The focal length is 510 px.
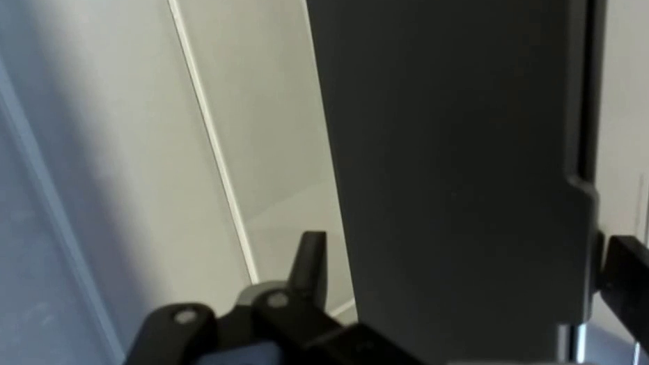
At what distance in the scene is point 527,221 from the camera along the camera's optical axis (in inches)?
6.01

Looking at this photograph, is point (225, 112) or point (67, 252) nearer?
point (67, 252)

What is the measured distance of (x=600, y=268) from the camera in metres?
0.150

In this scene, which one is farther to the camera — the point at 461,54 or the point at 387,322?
the point at 387,322

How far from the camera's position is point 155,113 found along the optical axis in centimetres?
33.7

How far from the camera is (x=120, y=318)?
34.2 centimetres

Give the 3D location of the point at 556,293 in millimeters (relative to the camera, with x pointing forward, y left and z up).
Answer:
(153, -72, -35)

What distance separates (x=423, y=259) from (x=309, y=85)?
22.9 cm

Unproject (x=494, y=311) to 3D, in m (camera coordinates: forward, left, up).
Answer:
(0.178, -0.061, -0.046)

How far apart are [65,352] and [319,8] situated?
264mm

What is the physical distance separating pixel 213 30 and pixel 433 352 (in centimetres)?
25.1

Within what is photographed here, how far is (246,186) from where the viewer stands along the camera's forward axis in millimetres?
381

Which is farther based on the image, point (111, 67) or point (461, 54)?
point (111, 67)

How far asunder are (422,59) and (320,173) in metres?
0.256

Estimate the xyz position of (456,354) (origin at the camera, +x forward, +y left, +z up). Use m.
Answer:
(0.205, -0.054, -0.071)

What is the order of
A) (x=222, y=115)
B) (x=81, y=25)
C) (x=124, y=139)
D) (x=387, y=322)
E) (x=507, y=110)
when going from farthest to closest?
(x=222, y=115)
(x=124, y=139)
(x=81, y=25)
(x=387, y=322)
(x=507, y=110)

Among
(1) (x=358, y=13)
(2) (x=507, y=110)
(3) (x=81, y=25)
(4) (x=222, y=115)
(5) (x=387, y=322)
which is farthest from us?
(4) (x=222, y=115)

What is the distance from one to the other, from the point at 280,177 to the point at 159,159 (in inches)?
3.64

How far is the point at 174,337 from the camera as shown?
0.102m

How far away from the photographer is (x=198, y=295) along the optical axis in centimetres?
37.2

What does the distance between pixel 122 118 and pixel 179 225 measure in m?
0.079

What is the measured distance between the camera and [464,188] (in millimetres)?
170

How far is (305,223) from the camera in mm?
417
